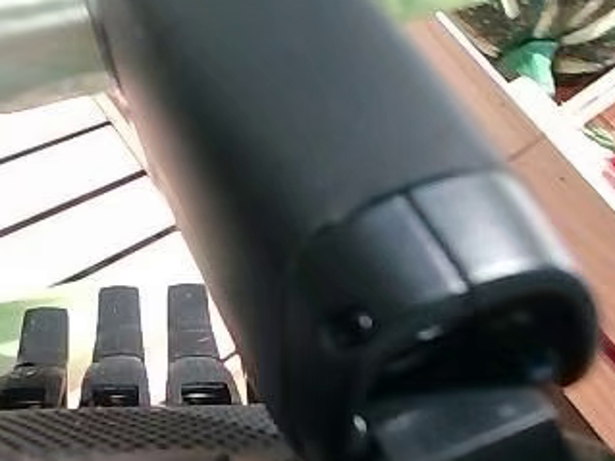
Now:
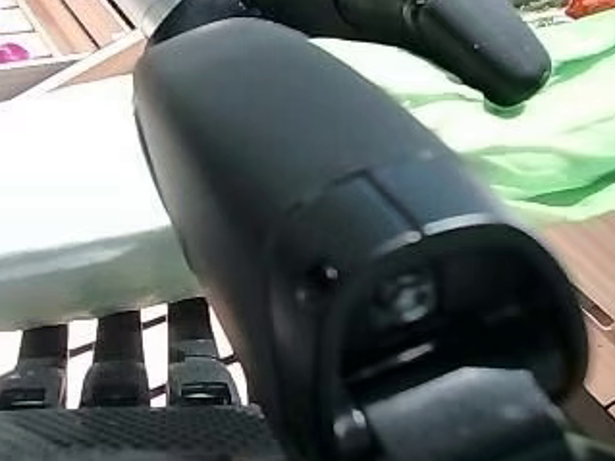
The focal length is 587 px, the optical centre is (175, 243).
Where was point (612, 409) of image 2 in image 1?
hidden
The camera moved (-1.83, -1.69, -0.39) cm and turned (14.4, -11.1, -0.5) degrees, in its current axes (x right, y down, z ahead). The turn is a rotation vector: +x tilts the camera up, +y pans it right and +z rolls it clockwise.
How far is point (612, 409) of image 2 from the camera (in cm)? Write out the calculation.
Match in image 1: hidden, so can't triangulate
Depth ~ 34.3 cm
